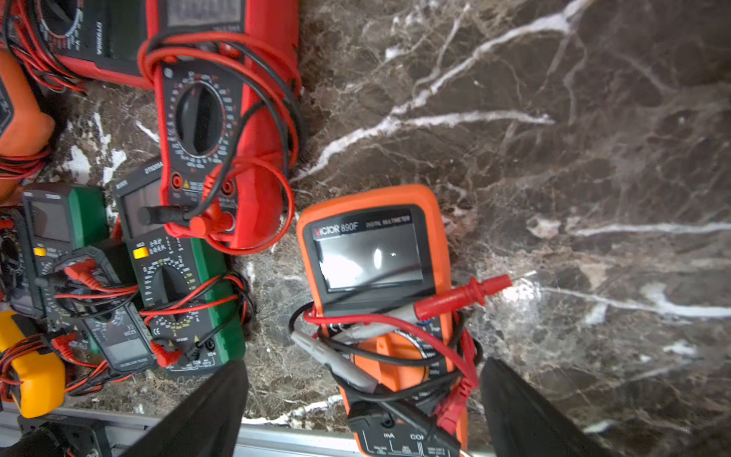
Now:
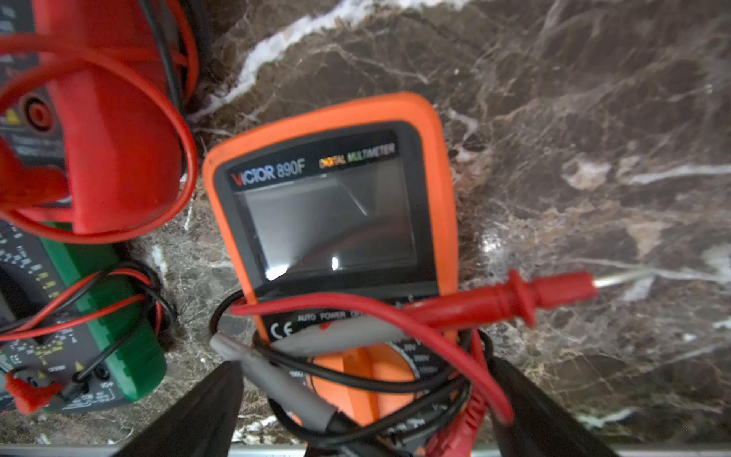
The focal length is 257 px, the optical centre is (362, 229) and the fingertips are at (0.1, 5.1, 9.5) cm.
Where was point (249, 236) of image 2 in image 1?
[320, 264]
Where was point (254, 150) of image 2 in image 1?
[329, 216]
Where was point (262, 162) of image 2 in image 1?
[333, 223]
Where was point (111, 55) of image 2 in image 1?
[264, 159]
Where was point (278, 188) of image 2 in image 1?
[340, 238]
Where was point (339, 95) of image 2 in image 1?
[378, 172]
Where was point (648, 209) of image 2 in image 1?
[592, 254]
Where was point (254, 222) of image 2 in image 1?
[323, 257]
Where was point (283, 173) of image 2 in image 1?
[344, 229]
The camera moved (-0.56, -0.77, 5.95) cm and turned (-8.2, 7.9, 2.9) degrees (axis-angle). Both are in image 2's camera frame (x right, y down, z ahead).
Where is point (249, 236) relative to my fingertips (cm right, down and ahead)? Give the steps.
Match in image 1: (320, 264)
Lens distortion: small
With the camera's turn undone = (320, 264) rotated by (8.2, -7.9, -2.9) degrees = (284, 231)
Parallax in x = 284 - 249 = 35 px
Pixels from centre = 284 - 362 = -78 px
Depth = (focal length · move right - pixels from centre · move ahead) / parallax = (257 · (-0.56) - (-78) · 5.95) / 35 = (-143.92 - (-464.1)) / 35 = 320.18 / 35 = 9.1 cm
Right of the camera = (x - centre x) · depth / focal length = (249 - 362) · 9.1 / 257 = -4.0 cm
Down from the camera = (y - centre y) · depth / focal length = (236 - 229) · 9.1 / 257 = 0.2 cm
From the fingertips = (right, down, depth) - fingertips = (-4.0, 0.2, 9.1) - (0.1, 5.1, 9.5) = (-4.1, -4.9, -0.4) cm
Between the fingers? no
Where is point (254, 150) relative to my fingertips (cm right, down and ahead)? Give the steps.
Match in image 1: (329, 216)
Lens distortion: small
With the camera's turn undone = (329, 216) rotated by (8.2, -7.9, -2.9) degrees = (290, 180)
Parallax in x = 290 - 254 = 36 px
Pixels from centre = 290 - 362 = -72 px
Depth = (focal length · move right - pixels from centre · move ahead) / parallax = (257 · (-0.56) - (-72) · 5.95) / 36 = (-143.92 - (-428.4)) / 36 = 284.48 / 36 = 7.9 cm
Right of the camera = (x - centre x) · depth / focal length = (254 - 362) · 7.9 / 257 = -3.3 cm
Down from the camera = (y - centre y) · depth / focal length = (150 - 229) · 7.9 / 257 = -2.4 cm
From the fingertips = (right, down, depth) - fingertips = (-3.3, -2.4, 7.9) - (0.1, 5.1, 9.5) = (-3.4, -7.5, -1.6) cm
Between the fingers? no
